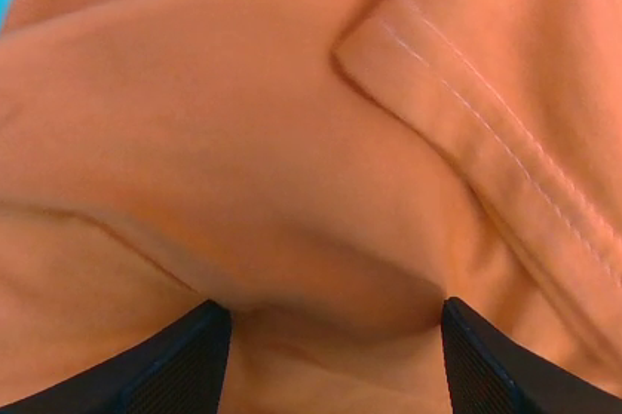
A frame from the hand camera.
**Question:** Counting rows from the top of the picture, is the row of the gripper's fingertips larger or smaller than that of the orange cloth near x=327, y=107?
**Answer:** larger

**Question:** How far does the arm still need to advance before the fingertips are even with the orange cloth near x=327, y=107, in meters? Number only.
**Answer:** 0.026

